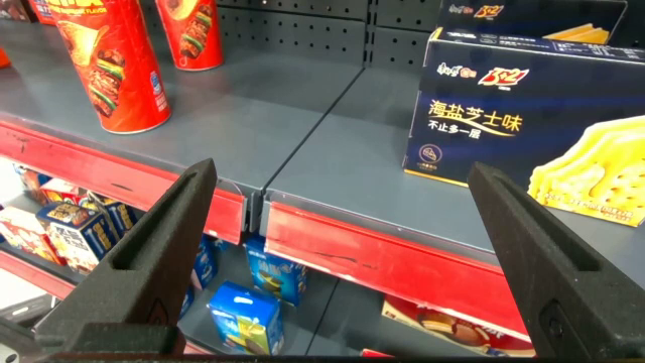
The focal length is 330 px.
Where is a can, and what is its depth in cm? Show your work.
Location: (102, 25)
Opposite edges: (78, 71), (151, 47)
Apparent size = sqrt((151 - 78)^2 + (71 - 47)^2) = 77 px
Real size ≈ 6.7 cm
Distance from the camera = focal length * real size / apparent size = 330 * 6.7 / 77 = 28.7 cm
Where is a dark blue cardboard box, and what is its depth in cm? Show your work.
Location: (245, 311)
Opposite edges: (209, 307), (282, 333)
Apparent size = sqrt((282 - 209)^2 + (333 - 307)^2) = 77 px
Real size ≈ 13.1 cm
Distance from the camera = focal length * real size / apparent size = 330 * 13.1 / 77 = 56.1 cm
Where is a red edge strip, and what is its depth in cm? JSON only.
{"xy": [413, 271], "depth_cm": 22.4}
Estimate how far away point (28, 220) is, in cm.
62.4
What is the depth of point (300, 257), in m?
0.256
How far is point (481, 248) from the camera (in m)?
0.212
